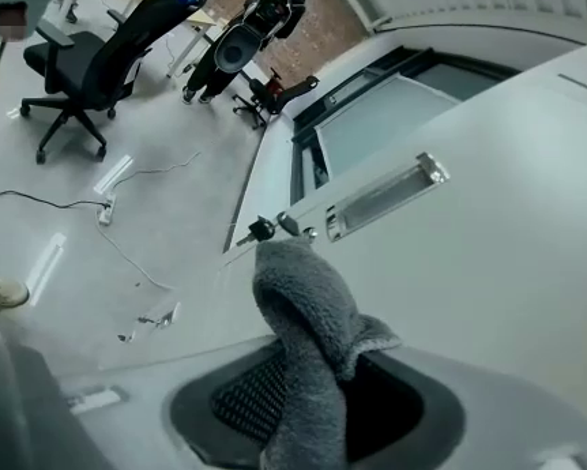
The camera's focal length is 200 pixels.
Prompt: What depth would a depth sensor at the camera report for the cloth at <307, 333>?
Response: 0.08 metres

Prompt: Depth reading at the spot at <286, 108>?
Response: 3.17 metres

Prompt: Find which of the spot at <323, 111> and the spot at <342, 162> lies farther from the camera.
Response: The spot at <323, 111>

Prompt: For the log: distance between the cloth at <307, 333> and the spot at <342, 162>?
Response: 1.86 metres

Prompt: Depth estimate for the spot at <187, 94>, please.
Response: 1.87 metres

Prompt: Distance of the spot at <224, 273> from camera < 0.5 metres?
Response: Yes

